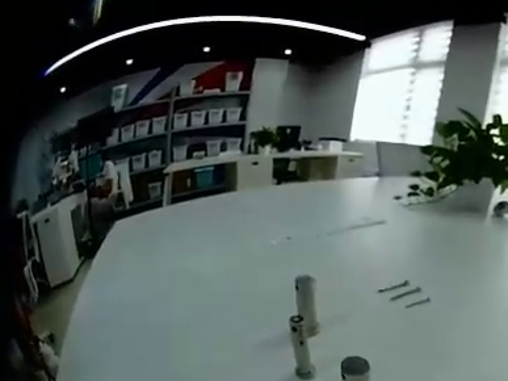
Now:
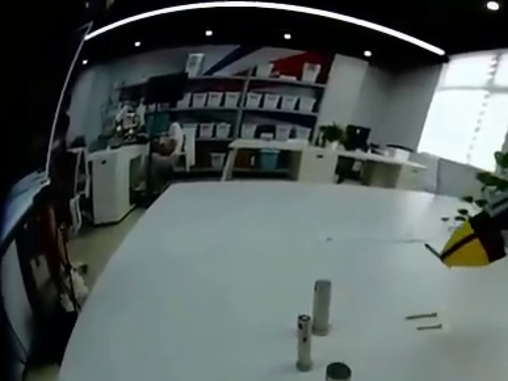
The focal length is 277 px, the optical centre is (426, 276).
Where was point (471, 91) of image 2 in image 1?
[397, 71]
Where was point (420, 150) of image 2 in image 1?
[353, 138]
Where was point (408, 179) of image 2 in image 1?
[347, 168]
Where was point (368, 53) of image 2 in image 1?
[288, 51]
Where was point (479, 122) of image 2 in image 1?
[409, 101]
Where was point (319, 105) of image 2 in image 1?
[246, 113]
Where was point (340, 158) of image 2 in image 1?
[275, 161]
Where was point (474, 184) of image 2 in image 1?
[418, 159]
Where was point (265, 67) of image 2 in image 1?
[188, 85]
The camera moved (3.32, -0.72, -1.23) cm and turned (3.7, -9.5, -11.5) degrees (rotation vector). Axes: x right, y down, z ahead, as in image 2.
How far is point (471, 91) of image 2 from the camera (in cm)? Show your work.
Same point in image 1: (397, 71)
Lens distortion: too large to triangulate
Depth by eye ≈ 325.5 cm
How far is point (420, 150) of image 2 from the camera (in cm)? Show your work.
Same point in image 1: (353, 138)
Lens distortion: too large to triangulate
Depth by eye ≈ 422.5 cm
